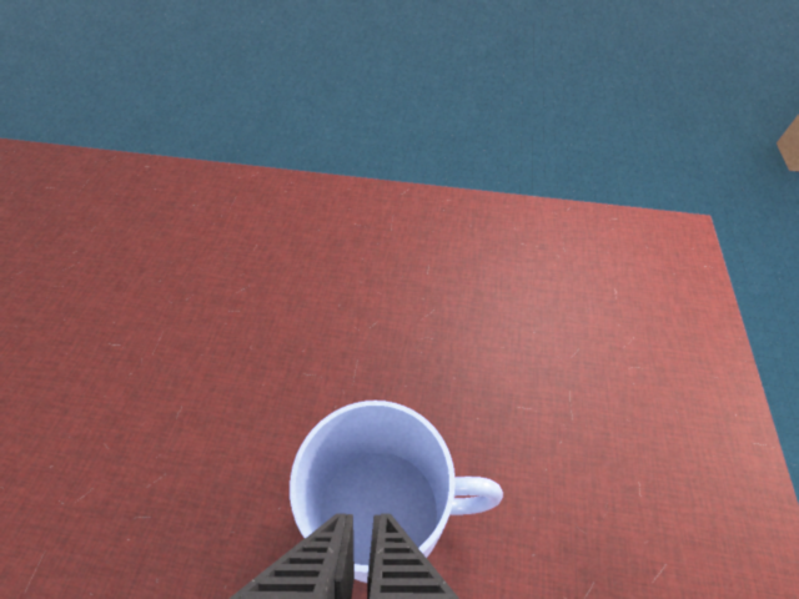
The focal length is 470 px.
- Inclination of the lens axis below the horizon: 55 deg
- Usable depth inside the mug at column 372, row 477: 0.089 m
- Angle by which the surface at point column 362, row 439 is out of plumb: 1 deg
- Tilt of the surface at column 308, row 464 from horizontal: 89 deg
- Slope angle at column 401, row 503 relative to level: 0 deg
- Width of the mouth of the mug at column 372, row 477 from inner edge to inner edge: 0.086 m
